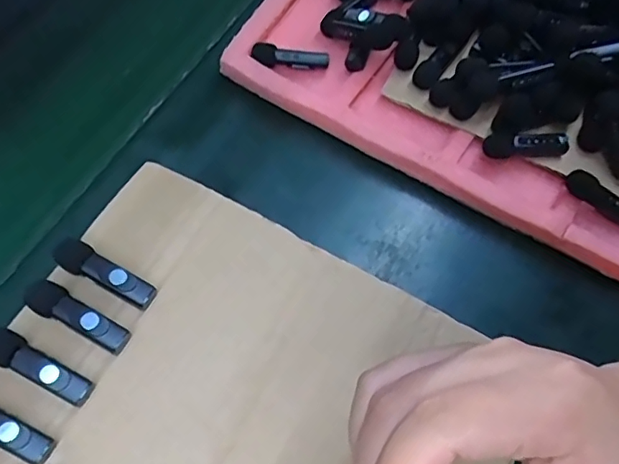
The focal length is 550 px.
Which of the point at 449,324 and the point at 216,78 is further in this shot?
the point at 216,78

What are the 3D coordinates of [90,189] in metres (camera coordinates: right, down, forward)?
(-0.171, -0.033, 0.428)

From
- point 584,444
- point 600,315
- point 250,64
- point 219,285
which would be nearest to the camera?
point 584,444

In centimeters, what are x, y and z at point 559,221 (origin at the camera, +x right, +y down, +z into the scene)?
(18.6, -0.8, 40.9)

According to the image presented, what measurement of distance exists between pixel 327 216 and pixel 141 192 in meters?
0.141

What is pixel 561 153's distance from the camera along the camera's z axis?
0.428 m

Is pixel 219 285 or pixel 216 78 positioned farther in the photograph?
pixel 216 78

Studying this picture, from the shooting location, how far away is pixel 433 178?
1.399 feet

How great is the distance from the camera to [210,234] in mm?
358

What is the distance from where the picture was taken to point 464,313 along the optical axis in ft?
1.311

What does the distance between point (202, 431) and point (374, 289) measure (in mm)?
136

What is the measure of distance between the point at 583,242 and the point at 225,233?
259 millimetres

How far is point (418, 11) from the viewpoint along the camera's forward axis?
1.491ft

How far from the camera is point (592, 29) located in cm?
42.5

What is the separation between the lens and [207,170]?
0.430 meters

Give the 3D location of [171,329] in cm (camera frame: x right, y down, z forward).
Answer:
(-8.4, 5.9, 33.1)

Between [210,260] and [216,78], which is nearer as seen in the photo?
[210,260]

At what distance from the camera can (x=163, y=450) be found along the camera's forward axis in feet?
1.000

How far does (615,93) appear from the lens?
0.420m

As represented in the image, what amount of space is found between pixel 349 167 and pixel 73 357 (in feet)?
0.816

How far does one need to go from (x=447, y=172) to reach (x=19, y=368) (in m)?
0.315

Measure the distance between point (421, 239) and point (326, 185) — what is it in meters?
0.085

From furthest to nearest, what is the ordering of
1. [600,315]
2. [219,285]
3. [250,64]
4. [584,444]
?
1. [250,64]
2. [600,315]
3. [219,285]
4. [584,444]
